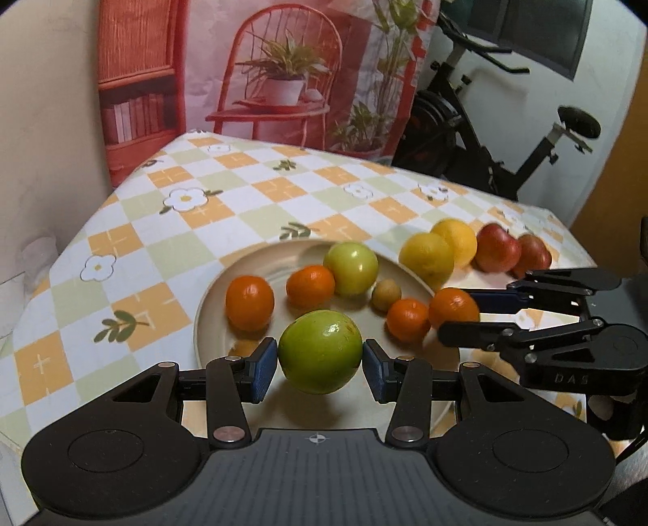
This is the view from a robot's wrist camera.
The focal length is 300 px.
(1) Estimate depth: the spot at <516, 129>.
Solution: ~1137 millimetres.
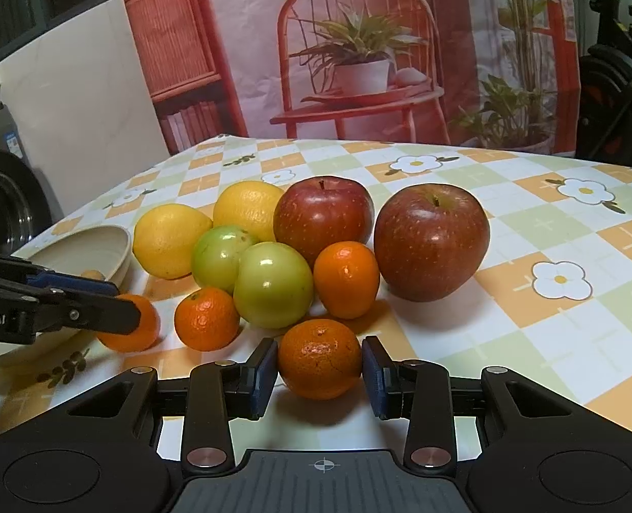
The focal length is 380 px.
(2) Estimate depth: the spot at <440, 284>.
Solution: ~184 millimetres.
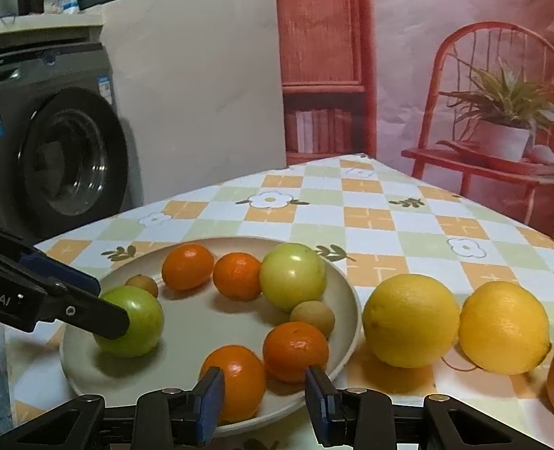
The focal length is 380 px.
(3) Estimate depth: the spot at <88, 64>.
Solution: ~1029 millimetres.
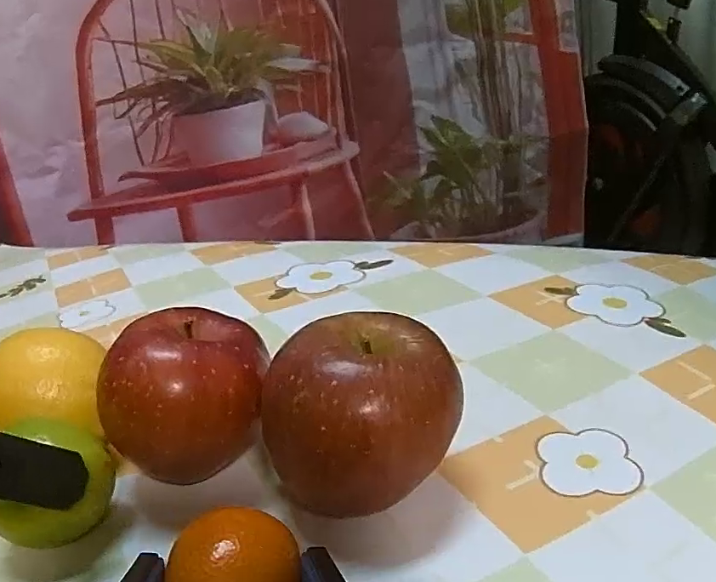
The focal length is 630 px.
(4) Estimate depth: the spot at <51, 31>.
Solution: ~769 millimetres.
